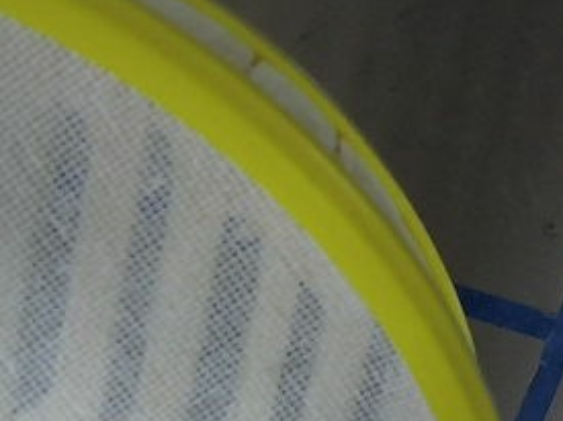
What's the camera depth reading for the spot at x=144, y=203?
about 15.1cm
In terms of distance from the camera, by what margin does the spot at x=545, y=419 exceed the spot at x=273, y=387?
about 16.0cm
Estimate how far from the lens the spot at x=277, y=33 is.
about 29.3cm
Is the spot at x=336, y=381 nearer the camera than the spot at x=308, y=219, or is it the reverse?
the spot at x=308, y=219
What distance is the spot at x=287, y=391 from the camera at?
about 15.8cm
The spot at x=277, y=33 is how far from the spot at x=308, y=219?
about 18.0cm
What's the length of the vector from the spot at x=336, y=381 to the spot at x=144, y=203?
about 4.2cm
